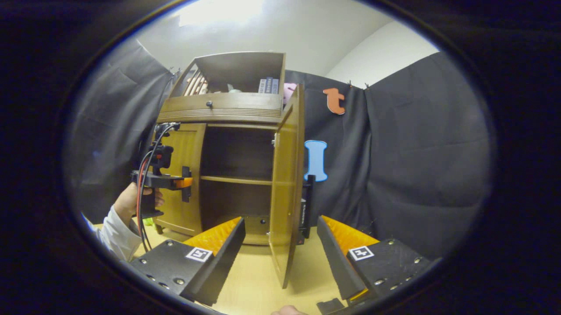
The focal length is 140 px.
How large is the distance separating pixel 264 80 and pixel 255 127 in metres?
0.48

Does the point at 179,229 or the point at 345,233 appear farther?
the point at 179,229

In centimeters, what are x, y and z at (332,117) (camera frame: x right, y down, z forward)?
(39.1, -37.8, 97.4)

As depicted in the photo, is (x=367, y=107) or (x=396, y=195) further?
(x=367, y=107)

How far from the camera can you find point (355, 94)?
1.05 metres

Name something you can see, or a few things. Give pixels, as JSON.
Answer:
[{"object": "shoe cabinet", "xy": [228, 175]}]

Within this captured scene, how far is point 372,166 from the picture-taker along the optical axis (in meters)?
0.95

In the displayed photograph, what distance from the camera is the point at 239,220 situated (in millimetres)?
139

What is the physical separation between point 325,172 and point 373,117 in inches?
28.70

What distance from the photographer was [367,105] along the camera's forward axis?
1056mm

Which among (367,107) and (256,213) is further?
(367,107)

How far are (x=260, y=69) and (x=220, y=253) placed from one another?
39.15 inches

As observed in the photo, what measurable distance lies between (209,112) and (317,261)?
0.83 meters

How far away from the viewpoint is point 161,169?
410 mm

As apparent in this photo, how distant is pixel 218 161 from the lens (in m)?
0.77

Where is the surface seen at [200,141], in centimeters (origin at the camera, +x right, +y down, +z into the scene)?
(-30.1, -8.1, 45.4)

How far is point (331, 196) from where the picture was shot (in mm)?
917

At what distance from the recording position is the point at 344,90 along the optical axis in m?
1.04
